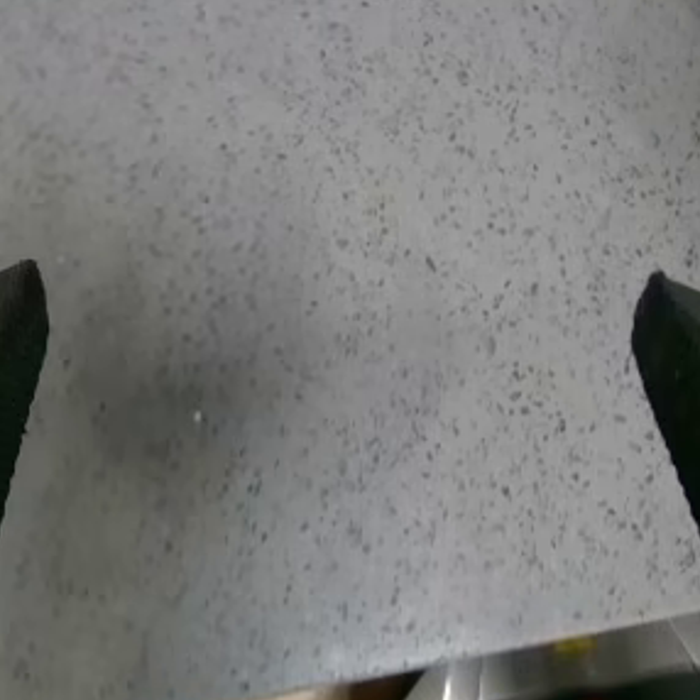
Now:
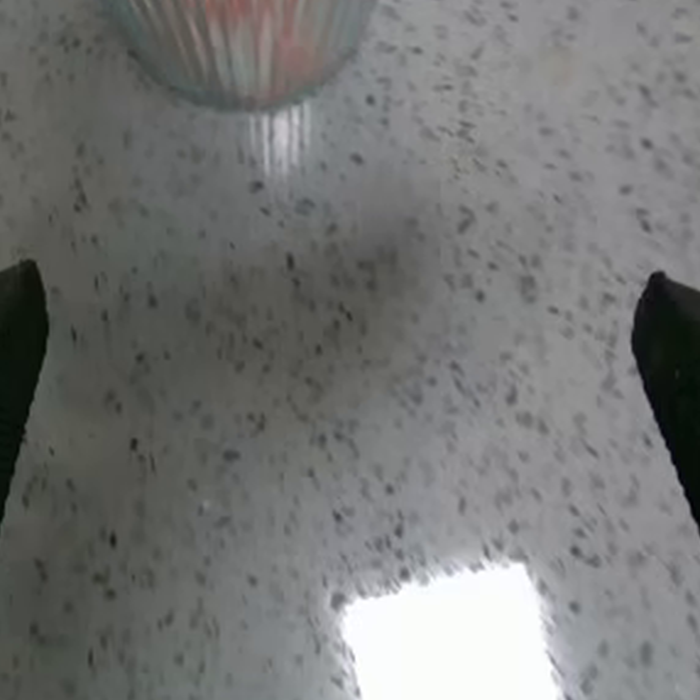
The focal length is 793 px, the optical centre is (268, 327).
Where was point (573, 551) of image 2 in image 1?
[489, 225]
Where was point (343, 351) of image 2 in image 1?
[352, 104]
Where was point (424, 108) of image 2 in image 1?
out of view
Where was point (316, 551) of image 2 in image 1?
[331, 214]
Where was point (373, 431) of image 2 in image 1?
[368, 149]
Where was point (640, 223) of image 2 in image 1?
[531, 48]
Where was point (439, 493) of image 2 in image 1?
[407, 186]
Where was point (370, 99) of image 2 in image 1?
out of view
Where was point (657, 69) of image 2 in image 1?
out of view
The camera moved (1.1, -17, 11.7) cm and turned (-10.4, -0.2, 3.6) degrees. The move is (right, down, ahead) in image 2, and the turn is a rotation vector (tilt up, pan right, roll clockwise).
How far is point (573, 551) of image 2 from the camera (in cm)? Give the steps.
Match in image 1: (489, 225)
Lens distortion: small
With the camera's turn undone = (489, 225) rotated by (10.4, 0.2, -3.6) degrees = (490, 59)
Shift in y = 59 − 551 = -492 px
Pixels from centre = 59 − 327 = -268 px
Depth = (focal length × move down − pixels from centre × move ahead) / shift = (793 × (-17) − (-268) × 11.7) / (-492) = (-13481 − (-3135.6)) / (-492) = -10345.4 / (-492) = 21.0 cm
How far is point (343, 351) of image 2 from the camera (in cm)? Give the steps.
Match in image 1: (352, 104)
Lens distortion: small
With the camera's turn undone = (352, 104) rotated by (10.4, 0.2, -3.6) degrees = (341, -67)
Shift in y = -67 − 351 = -418 px
Pixels from centre = -67 − 327 = -394 px
Depth = (focal length × move down − pixels from centre × move ahead) / shift = (793 × (-17) − (-394) × 11.7) / (-418) = (-13481 − (-4609.8)) / (-418) = -8871.2 / (-418) = 21.2 cm
